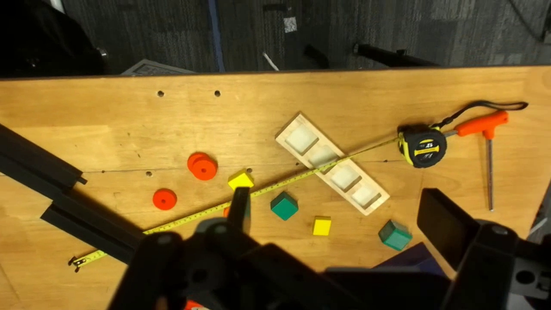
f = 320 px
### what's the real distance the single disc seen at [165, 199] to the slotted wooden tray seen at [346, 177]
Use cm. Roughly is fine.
30 centimeters.

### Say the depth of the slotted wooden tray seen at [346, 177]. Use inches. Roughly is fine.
20 inches.

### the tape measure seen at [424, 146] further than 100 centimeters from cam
No.

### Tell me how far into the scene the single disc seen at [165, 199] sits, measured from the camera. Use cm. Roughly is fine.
51 centimeters.

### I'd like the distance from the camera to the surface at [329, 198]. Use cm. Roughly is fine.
54 centimeters.

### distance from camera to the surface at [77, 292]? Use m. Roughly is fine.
0.61 meters.

